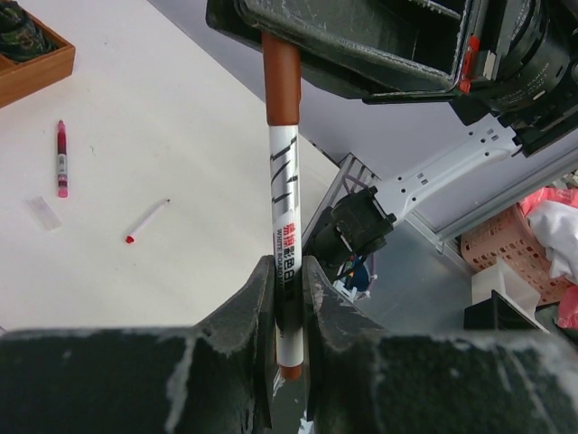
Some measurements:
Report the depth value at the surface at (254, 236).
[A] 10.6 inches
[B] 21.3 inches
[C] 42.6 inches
[B] 21.3 inches
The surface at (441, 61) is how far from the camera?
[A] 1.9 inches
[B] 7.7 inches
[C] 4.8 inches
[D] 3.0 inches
[C] 4.8 inches
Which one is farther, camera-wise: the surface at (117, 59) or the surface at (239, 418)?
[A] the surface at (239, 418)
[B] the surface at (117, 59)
[B] the surface at (117, 59)
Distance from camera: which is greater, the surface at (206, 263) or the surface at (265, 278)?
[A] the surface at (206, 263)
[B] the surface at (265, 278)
[A] the surface at (206, 263)
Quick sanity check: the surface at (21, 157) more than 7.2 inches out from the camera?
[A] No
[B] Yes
[B] Yes
